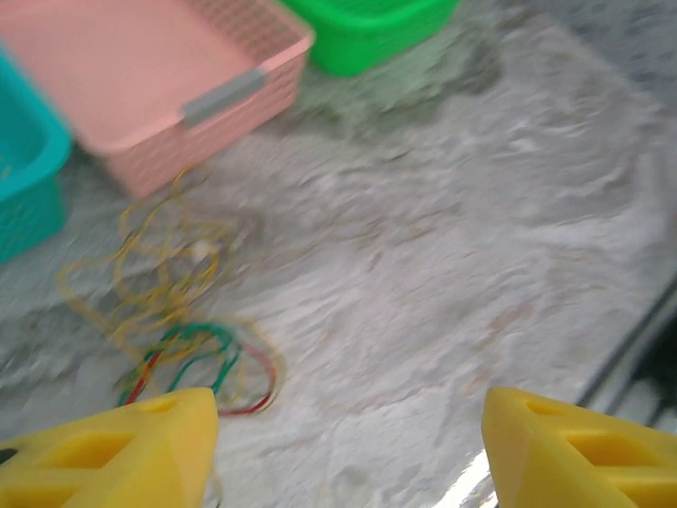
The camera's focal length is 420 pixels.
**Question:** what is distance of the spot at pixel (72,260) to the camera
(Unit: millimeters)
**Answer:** 327 millimeters

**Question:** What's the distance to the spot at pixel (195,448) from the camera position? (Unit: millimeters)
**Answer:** 82 millimeters

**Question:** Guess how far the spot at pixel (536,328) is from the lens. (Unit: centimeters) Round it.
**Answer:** 37 centimeters

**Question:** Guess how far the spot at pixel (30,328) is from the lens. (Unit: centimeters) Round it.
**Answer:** 30 centimeters

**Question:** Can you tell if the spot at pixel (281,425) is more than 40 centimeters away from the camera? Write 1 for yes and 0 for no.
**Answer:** 0

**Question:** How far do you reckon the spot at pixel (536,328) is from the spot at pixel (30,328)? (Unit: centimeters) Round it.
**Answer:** 41 centimeters

